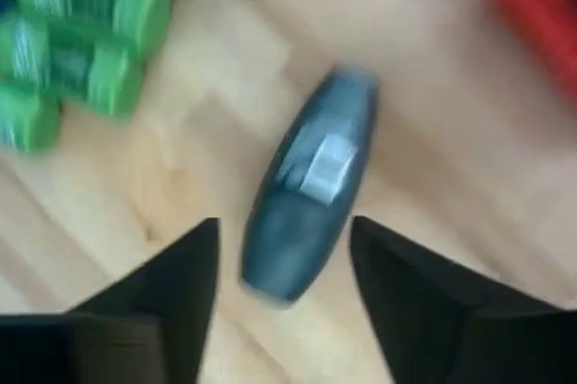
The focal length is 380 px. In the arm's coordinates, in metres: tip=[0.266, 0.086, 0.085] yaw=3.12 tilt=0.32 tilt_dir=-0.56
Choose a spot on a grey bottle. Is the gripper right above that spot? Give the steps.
Grey bottle: at (308, 187)
Spot straight below the gripper: (317, 193)
Offset right in the image ≈ -0.004 m
Offset up in the image ≈ 0.002 m
Image right, in the arm's axes = (cos(yaw), sin(yaw)) = (cos(3.12), sin(3.12)) = (-1.000, 0.022)
Image up, in the arm's axes = (-sin(yaw), cos(yaw)) = (-0.022, -1.000)
Move = offset right × image right + offset up × image up = -0.004 × (-1.000, 0.022) + 0.002 × (-0.022, -1.000) = (0.004, -0.002) m
Goal = tip + move = (0.266, 0.086) + (0.004, -0.002) = (0.270, 0.084) m
Distance to move = √(0.004² + (-0.002)²) = 0.004 m
Lined up (within 0.02 m)? 0.004 < 0.02, so yes
